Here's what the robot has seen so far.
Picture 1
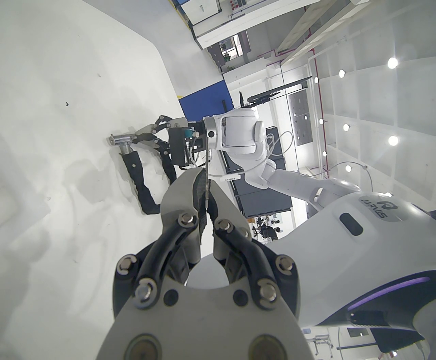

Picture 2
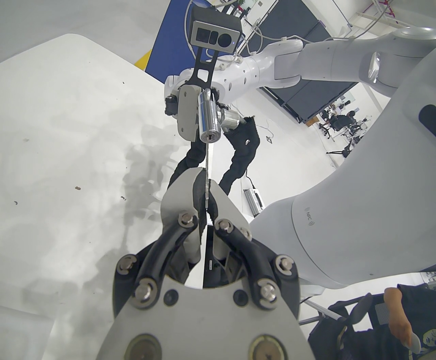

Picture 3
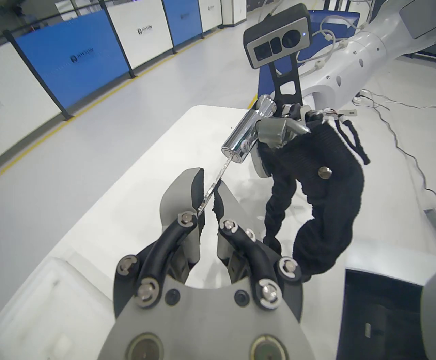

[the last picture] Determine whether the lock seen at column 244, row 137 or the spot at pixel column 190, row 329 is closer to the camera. spot at pixel column 190, row 329
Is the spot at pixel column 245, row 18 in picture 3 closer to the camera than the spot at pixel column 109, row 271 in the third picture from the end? No
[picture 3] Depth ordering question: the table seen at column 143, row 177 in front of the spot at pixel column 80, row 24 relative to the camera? Yes
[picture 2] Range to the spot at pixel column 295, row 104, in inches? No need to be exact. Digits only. 154
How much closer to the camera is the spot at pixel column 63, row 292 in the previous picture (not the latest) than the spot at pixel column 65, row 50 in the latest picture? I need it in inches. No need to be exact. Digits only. 70
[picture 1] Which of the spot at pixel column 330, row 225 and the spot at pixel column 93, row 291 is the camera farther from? spot at pixel column 330, row 225
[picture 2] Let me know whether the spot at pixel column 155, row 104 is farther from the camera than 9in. Yes
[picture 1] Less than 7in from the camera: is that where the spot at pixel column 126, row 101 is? No
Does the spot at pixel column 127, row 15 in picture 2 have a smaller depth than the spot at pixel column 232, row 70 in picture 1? Yes
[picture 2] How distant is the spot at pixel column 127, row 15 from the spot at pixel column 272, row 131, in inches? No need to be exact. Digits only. 115
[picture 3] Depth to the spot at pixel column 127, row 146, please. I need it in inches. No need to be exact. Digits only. 66
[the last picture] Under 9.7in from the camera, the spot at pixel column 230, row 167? No
